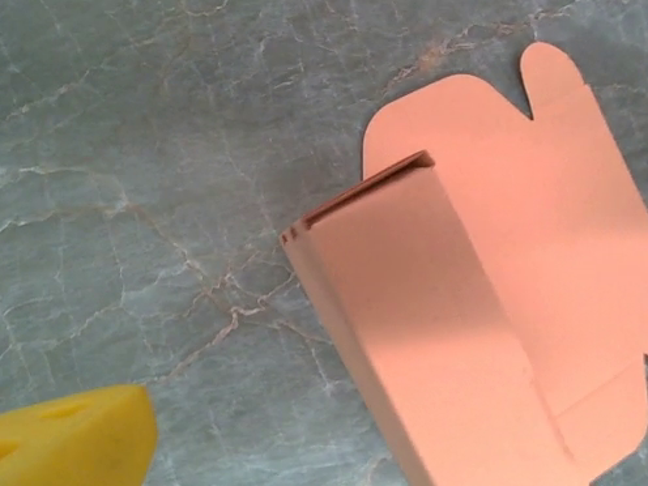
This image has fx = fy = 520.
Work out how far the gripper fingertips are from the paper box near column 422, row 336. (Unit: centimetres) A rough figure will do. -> 5 centimeters.
